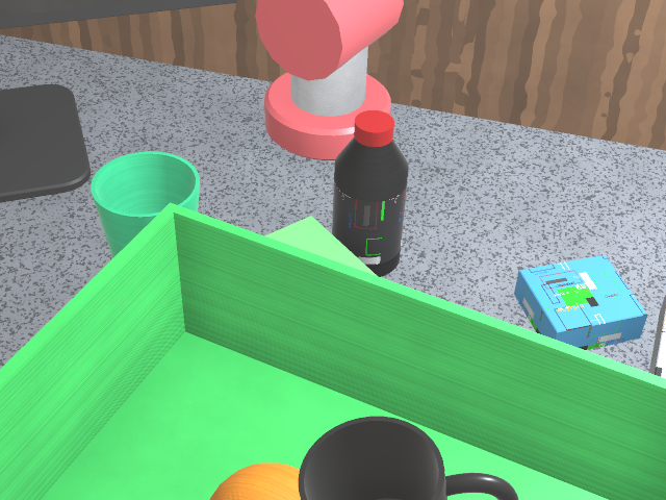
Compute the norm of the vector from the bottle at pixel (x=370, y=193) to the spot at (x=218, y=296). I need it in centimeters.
around 14.1cm
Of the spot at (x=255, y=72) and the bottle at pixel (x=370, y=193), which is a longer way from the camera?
the spot at (x=255, y=72)
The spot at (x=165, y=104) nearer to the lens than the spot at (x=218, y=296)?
nope
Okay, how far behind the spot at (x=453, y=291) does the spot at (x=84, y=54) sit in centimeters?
around 25.6cm
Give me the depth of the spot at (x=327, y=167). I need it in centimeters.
around 93.0cm
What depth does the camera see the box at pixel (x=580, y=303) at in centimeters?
around 76.1cm
